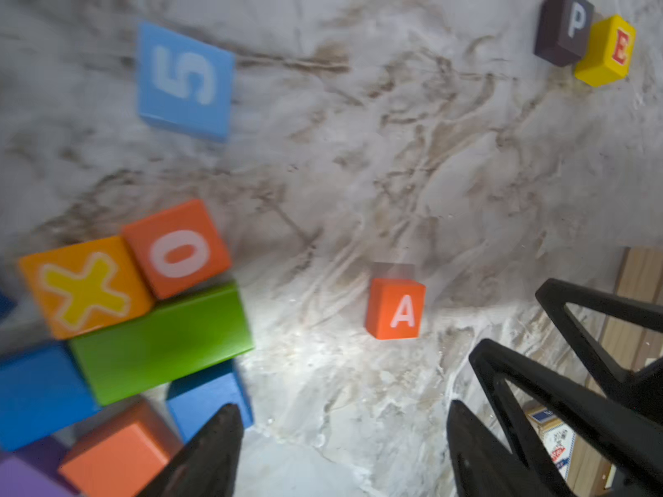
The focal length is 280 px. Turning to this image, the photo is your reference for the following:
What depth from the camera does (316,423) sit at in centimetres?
16.2

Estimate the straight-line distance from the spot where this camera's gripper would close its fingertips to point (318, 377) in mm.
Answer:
68

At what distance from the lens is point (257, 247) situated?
0.136 meters

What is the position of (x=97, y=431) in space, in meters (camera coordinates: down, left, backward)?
(0.072, 0.099, -0.120)

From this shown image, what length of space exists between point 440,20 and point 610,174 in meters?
0.205

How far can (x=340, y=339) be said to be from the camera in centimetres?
16.0

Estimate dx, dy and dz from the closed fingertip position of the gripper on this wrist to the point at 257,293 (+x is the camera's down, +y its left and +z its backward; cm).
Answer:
(-3.3, 4.1, -4.6)

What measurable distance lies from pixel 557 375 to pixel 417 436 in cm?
12.7

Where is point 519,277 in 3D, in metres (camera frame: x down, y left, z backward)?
(0.021, -0.145, -0.208)

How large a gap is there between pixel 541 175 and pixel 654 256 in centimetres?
15.6

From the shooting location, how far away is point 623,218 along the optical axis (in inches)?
9.79

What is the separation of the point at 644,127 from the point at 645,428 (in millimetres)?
283

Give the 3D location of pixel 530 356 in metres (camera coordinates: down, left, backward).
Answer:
(0.086, -0.170, -0.227)

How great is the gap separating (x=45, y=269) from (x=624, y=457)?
0.620ft

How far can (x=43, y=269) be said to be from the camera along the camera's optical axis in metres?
0.095

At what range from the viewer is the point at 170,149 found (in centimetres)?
11.9

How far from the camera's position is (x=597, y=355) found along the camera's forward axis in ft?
0.493

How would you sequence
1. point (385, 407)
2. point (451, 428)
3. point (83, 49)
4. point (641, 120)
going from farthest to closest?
1. point (641, 120)
2. point (385, 407)
3. point (83, 49)
4. point (451, 428)

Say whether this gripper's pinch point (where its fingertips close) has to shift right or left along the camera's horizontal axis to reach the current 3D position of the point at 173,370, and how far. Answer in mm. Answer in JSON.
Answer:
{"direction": "left", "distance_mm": 69}

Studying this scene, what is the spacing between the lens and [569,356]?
25.0 cm

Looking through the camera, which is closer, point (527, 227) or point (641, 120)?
point (527, 227)

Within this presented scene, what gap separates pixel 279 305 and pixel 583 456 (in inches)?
13.38

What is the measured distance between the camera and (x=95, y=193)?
0.369 feet

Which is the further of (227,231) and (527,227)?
(527,227)

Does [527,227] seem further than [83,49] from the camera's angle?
Yes

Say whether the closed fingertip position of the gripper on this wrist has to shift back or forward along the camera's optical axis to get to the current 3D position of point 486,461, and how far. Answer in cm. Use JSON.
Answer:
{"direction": "back", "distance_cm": 2.9}

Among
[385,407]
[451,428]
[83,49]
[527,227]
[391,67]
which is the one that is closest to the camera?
[451,428]
